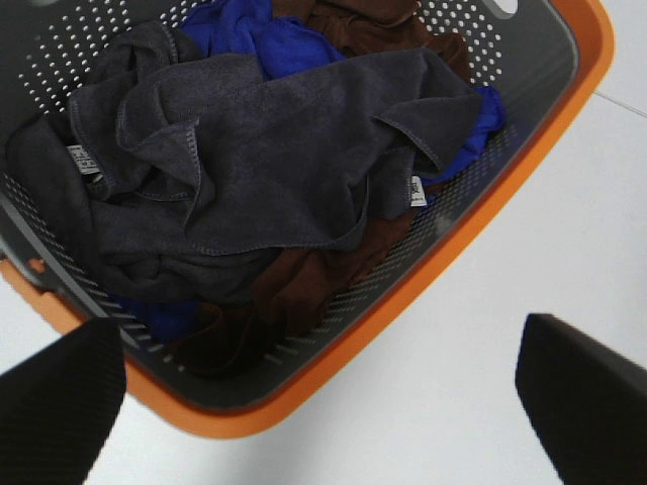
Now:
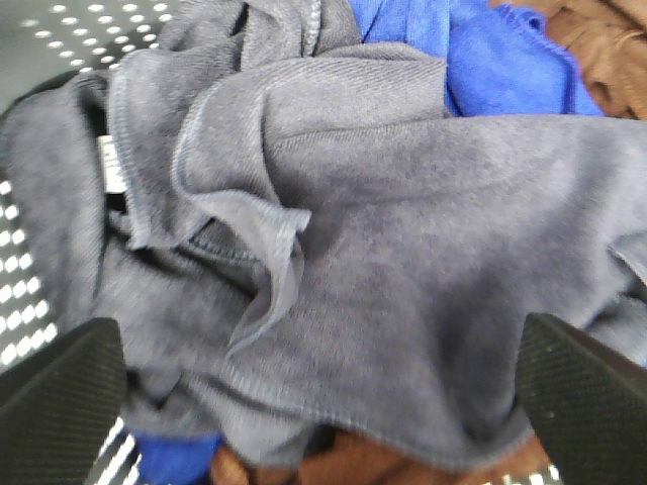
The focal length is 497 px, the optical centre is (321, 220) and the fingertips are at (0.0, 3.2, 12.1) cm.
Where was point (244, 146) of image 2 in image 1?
[154, 116]
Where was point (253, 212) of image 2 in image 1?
[170, 134]
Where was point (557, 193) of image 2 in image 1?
[339, 103]
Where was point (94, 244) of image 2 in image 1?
[83, 199]
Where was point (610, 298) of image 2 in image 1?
[384, 144]
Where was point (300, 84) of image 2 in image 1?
[176, 78]
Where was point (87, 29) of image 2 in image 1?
[48, 80]
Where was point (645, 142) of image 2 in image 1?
[371, 62]
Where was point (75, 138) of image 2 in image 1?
[54, 144]
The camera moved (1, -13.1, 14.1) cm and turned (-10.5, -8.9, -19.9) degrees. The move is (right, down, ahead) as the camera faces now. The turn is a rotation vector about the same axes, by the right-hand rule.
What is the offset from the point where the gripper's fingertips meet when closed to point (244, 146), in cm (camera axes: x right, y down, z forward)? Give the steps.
Match in image 1: (154, 116)
Lens distortion: small
With the camera's turn undone = (154, 116) rotated by (10.5, 8.9, 19.9) degrees = (289, -17)
Shift in y = -17 − 146 = -163 px
Pixels from centre = -17 − 220 = -237 px
Depth = (focal length × move down − pixels from centre × move ahead) ÷ shift = (497 × (-13.1) − (-237) × 14.1) ÷ (-163) = (-6510.7 − (-3341.7)) ÷ (-163) = -3169 ÷ (-163) = 19.4 cm
Right of the camera = (x − centre x) × depth ÷ focal length = (244 − 321) × 19.4 ÷ 497 = -3.0 cm
Down from the camera = (y − centre y) × depth ÷ focal length = (146 − 220) × 19.4 ÷ 497 = -2.9 cm
Offset = (right, down, depth) − fingertips = (-3.0, -2.9, 19.4) − (0.0, 3.2, 12.1) = (-3.0, -6.1, 7.3) cm
Is that point where the fingertips would close? no
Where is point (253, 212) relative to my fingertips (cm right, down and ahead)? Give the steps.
Match in image 1: (170, 134)
Lens distortion: small
With the camera's turn undone = (170, 134) rotated by (10.5, 8.9, 19.9) degrees = (298, 6)
Shift in y = 6 − 212 = -206 px
Pixels from centre = 6 − 220 = -214 px
Depth = (focal length × move down − pixels from centre × move ahead) ÷ shift = (497 × (-13.1) − (-214) × 14.1) ÷ (-206) = (-6510.7 − (-3017.4)) ÷ (-206) = -3493.3 ÷ (-206) = 17.0 cm
Right of the camera = (x − centre x) × depth ÷ focal length = (253 − 321) × 17.0 ÷ 497 = -2.3 cm
Down from the camera = (y − centre y) × depth ÷ focal length = (212 − 220) × 17.0 ÷ 497 = -0.3 cm
Offset = (right, down, depth) − fingertips = (-2.3, -0.3, 17.0) − (0.0, 3.2, 12.1) = (-2.3, -3.5, 4.9) cm
Is that point where the fingertips would close? no
